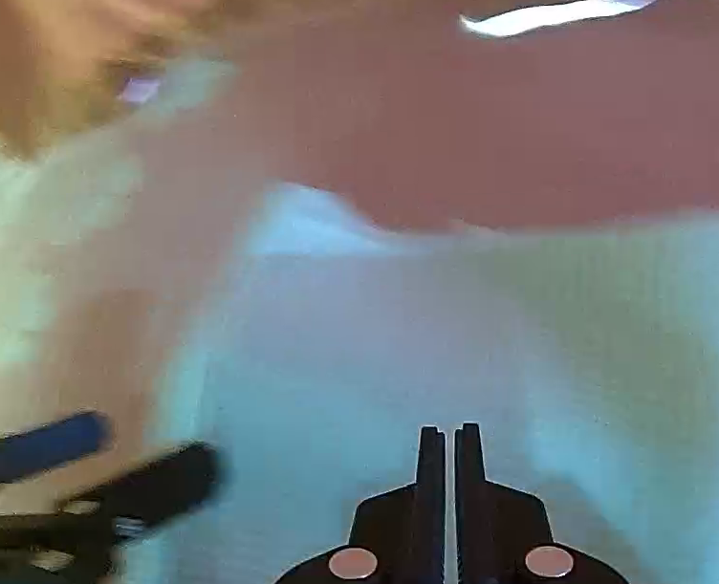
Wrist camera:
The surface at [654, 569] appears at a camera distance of 16.3 cm.
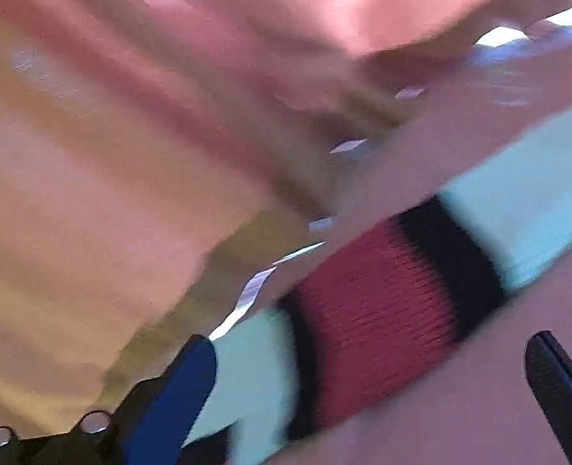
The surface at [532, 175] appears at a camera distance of 22.5 cm.
